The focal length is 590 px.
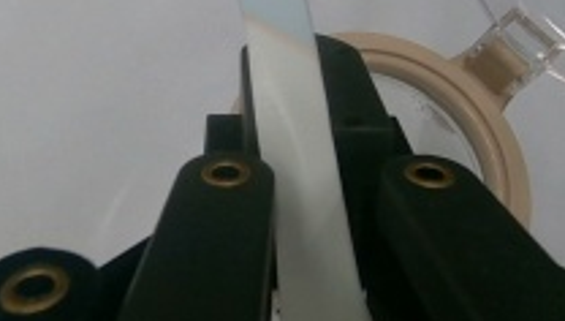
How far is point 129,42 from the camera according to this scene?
0.816ft

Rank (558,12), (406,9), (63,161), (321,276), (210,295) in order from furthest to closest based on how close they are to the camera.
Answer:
(406,9) > (63,161) > (558,12) > (321,276) > (210,295)

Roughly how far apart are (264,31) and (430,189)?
4.0 cm

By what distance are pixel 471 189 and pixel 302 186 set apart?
0.076 feet

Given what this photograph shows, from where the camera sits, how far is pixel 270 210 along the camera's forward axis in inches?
2.85

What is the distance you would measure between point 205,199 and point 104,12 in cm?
20.2

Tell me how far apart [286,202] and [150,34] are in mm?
186

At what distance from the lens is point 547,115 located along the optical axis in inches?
10.83

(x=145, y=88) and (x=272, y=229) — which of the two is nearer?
(x=272, y=229)

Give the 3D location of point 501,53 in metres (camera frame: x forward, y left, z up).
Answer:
(0.157, -0.058, 0.029)

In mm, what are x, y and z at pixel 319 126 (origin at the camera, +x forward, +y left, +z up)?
(92, -6, 5)

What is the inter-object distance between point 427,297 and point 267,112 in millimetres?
39

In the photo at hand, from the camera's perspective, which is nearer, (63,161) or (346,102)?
(346,102)

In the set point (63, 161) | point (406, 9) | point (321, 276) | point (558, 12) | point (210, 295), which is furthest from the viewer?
point (406, 9)

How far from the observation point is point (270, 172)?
0.261ft

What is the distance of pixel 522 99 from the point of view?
27.5cm

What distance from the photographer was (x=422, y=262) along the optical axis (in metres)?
0.068

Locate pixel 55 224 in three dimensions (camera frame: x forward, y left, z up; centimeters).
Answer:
(22.1, 8.6, -2.4)

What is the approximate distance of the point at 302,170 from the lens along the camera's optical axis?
8.8cm

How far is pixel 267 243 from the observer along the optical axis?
67mm

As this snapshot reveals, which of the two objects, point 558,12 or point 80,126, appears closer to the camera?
point 558,12

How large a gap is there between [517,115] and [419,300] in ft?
0.728

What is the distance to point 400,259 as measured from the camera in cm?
7.5
